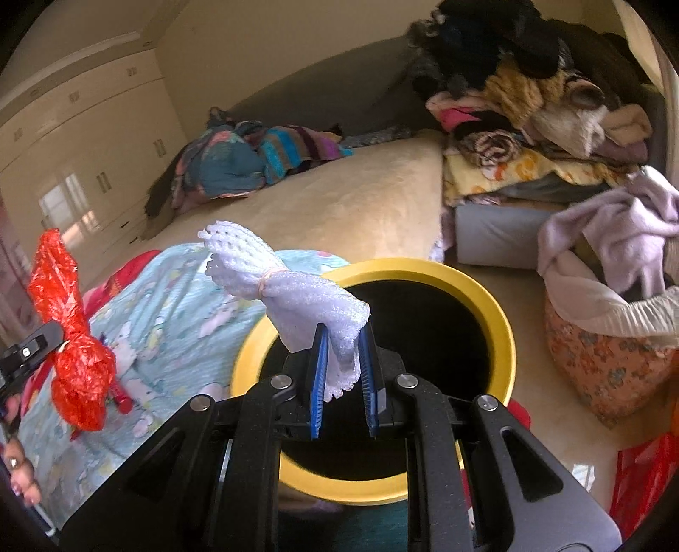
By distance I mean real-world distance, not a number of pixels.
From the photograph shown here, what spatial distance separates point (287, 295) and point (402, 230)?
498 millimetres

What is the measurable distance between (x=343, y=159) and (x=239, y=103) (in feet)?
4.735

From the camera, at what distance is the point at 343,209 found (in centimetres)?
58.4

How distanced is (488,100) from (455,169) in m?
0.279

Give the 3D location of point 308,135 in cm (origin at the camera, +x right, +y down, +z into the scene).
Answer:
(-14.3, -62.5, 109.6)

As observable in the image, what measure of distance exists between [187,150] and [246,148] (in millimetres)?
475

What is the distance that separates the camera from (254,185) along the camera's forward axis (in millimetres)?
1100

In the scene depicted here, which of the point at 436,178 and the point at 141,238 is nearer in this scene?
the point at 436,178

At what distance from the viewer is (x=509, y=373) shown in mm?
153

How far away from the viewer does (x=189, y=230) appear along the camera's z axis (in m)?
1.029

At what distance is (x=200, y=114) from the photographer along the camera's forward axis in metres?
2.221

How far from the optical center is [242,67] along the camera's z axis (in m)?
1.660

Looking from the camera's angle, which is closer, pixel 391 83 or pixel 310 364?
pixel 310 364

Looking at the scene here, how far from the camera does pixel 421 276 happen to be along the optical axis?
0.288 m

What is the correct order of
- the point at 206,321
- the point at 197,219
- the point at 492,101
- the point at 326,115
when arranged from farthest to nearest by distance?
the point at 326,115 > the point at 197,219 > the point at 492,101 > the point at 206,321

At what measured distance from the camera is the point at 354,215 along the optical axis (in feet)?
1.798

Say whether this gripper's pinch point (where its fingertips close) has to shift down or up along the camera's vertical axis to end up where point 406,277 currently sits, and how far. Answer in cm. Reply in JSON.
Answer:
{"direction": "up", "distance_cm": 2.8}

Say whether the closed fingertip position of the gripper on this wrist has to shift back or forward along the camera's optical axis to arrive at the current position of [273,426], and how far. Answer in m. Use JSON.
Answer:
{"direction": "back", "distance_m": 0.071}

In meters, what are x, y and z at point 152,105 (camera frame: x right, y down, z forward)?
(-2.233, -1.976, 2.044)

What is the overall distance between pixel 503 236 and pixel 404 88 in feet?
3.153

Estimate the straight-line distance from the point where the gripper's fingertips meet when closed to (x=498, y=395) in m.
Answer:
0.126

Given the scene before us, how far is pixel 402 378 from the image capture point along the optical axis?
0.256ft

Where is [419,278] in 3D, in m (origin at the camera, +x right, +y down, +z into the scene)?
(0.092, 0.009, 0.291)

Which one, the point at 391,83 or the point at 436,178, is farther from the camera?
the point at 391,83

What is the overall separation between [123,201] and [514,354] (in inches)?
126.70

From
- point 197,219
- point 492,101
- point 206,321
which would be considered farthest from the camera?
point 197,219

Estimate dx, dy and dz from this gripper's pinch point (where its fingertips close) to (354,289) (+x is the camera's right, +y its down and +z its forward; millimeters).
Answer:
(18, -13, 198)
